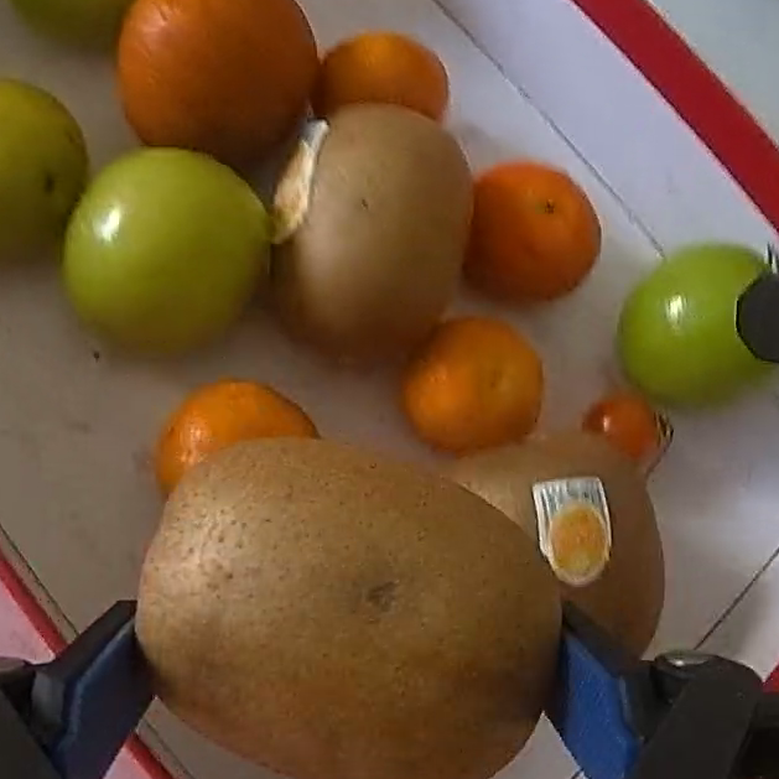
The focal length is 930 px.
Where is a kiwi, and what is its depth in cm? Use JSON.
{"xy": [351, 622], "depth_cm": 11.3}
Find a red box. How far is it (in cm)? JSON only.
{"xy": [648, 27], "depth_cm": 23.8}
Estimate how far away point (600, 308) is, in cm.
27.5
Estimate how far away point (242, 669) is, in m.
0.114
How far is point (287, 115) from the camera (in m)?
0.235
